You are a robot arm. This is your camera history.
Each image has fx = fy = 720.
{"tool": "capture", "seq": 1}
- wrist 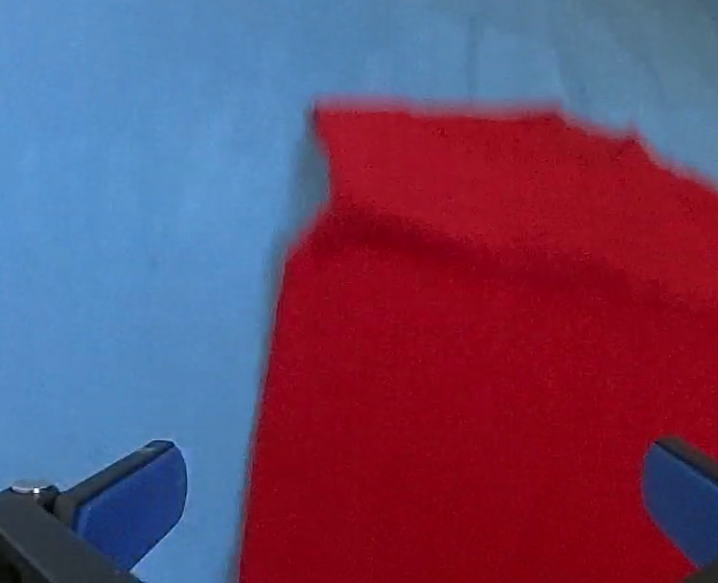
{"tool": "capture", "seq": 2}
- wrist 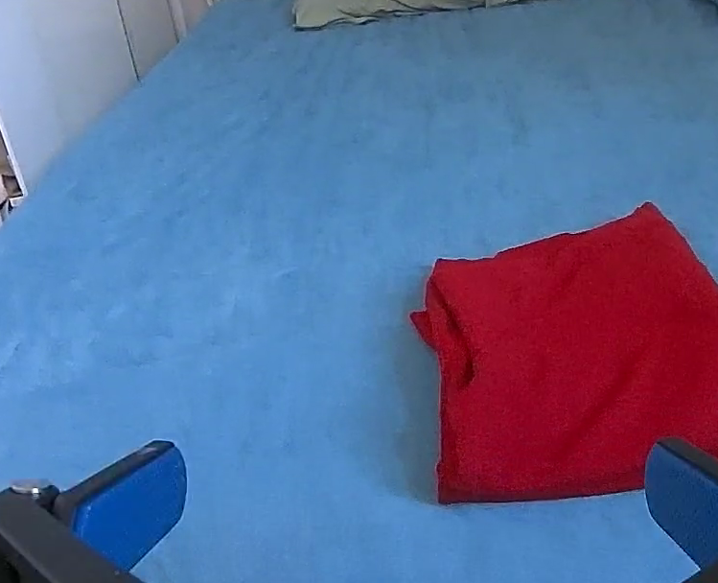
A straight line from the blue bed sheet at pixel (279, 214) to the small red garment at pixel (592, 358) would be 16 inches long.
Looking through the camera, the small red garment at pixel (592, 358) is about 19 inches away.
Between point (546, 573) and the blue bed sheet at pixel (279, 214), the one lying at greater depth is the blue bed sheet at pixel (279, 214).
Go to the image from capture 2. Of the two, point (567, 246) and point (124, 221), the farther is point (124, 221).
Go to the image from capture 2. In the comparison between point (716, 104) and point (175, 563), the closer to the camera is point (175, 563).
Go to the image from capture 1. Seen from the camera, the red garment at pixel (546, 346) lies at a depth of 16 inches.
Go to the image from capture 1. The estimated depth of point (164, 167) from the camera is 18 inches.
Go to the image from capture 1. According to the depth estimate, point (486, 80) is 26 inches from the camera.
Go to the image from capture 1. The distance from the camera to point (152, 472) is 5 inches.
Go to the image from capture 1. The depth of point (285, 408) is 13 inches.
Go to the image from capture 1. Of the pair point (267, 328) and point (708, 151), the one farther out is point (708, 151).
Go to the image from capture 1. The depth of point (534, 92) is 26 inches.
